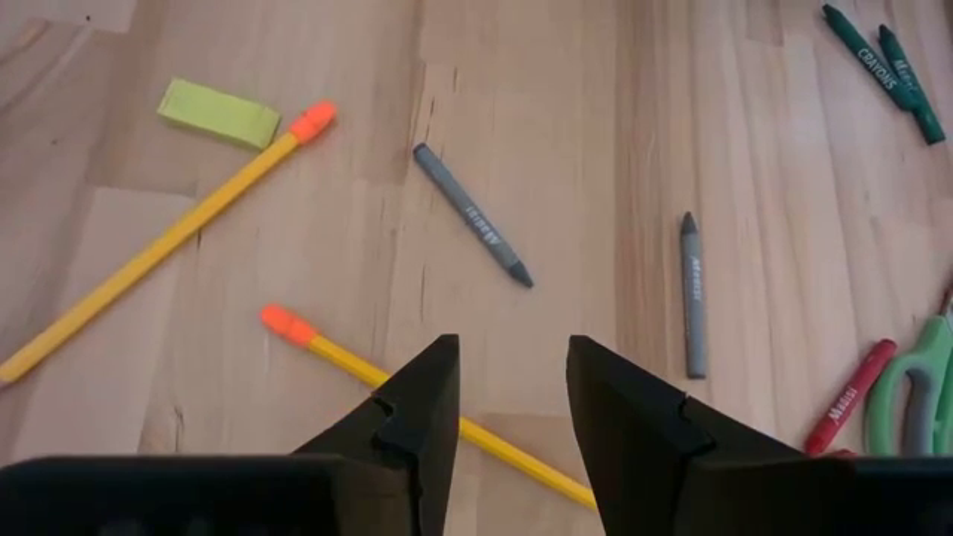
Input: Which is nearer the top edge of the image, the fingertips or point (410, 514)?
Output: the fingertips
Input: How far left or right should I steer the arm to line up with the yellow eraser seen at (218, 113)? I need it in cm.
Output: left 12.8 centimeters
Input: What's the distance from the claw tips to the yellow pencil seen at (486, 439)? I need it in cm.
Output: 11.4 centimeters
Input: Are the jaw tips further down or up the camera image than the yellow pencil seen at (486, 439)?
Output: up
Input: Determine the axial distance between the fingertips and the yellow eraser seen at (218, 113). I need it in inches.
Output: 5.4 inches
